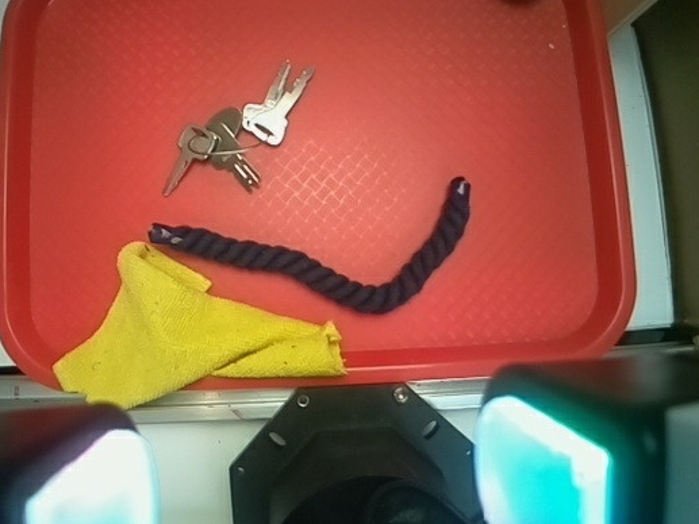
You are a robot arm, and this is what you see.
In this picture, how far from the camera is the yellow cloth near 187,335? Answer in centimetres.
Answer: About 25.2 centimetres.
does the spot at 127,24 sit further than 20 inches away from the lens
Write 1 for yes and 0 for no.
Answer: 0
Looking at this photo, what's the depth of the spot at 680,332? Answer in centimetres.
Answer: About 30.0 centimetres.
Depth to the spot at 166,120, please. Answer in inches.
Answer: About 11.0 inches.
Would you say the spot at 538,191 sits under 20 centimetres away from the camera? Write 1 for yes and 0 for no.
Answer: 0
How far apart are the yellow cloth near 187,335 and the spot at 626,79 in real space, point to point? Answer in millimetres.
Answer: About 341 millimetres.
